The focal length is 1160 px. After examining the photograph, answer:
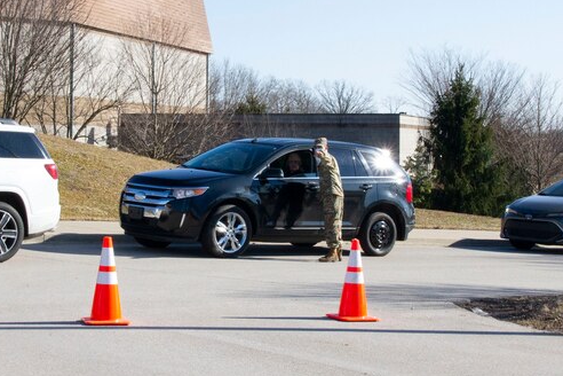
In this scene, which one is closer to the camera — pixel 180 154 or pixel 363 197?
pixel 363 197

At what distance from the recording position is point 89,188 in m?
25.9

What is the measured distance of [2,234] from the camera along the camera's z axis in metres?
15.1

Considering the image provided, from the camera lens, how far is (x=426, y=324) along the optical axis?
11346mm

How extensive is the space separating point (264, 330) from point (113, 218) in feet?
40.6

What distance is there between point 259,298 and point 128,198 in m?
4.92

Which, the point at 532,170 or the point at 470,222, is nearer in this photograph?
the point at 470,222

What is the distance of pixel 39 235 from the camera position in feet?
52.0

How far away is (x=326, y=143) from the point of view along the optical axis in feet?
58.0

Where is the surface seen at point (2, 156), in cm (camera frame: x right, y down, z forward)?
(-371, -42, 1530)

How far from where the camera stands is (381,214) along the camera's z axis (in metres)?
18.9

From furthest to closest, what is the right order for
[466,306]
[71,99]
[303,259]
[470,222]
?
1. [71,99]
2. [470,222]
3. [303,259]
4. [466,306]

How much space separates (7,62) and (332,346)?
819 inches

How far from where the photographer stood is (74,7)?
31758 mm

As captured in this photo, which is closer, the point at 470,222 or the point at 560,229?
the point at 560,229

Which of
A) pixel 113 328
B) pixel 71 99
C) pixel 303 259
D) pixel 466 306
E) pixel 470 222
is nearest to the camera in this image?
pixel 113 328

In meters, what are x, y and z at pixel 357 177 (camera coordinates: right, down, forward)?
(1.20, -0.17, 18.58)

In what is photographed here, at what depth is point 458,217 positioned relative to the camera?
3503 centimetres

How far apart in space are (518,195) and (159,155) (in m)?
15.9

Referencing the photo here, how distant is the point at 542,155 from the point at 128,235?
44.6 meters

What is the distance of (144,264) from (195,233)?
1.22 meters

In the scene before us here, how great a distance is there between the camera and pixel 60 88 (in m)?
38.6

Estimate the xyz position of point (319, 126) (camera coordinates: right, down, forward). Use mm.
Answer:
(1823, -2935, 55838)
